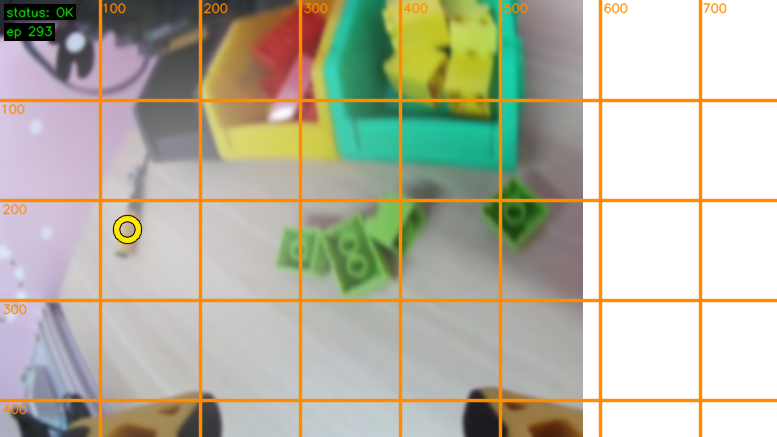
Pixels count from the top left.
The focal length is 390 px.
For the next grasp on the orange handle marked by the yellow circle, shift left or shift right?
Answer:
left
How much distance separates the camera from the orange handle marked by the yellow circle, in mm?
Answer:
393
